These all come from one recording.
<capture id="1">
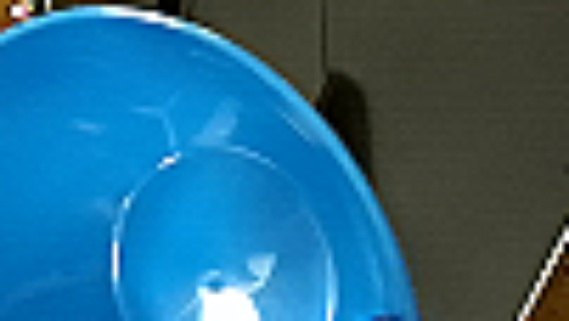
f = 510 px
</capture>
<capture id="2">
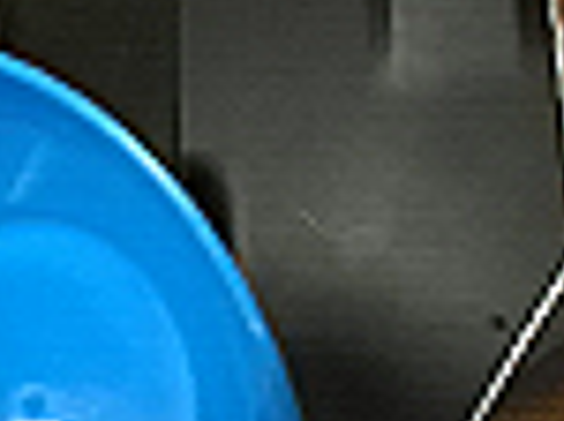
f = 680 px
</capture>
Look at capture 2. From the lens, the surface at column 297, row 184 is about 43.3 cm away.
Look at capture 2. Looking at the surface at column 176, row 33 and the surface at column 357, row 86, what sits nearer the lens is the surface at column 357, row 86.
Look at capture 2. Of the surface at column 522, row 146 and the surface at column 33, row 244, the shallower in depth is the surface at column 33, row 244.
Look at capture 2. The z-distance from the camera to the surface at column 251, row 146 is 44.2 cm.
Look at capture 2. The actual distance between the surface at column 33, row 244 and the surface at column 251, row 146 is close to 27.6 cm.
